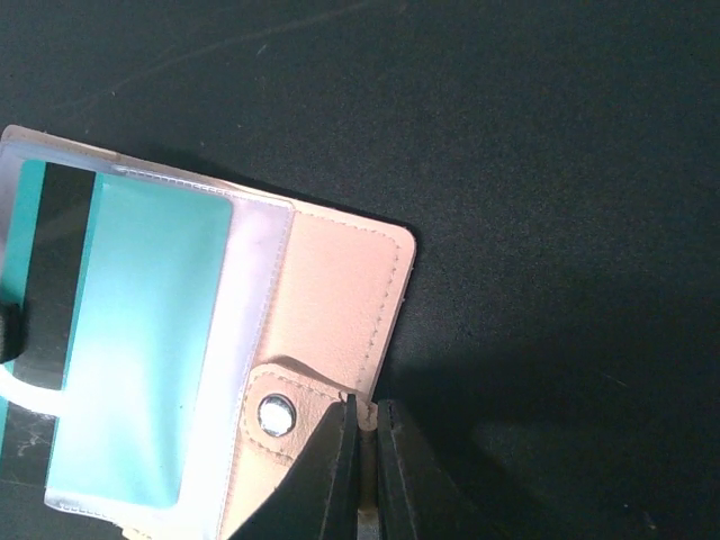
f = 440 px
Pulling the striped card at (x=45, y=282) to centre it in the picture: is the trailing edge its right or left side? Left
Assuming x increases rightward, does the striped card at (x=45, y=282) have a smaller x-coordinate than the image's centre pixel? Yes
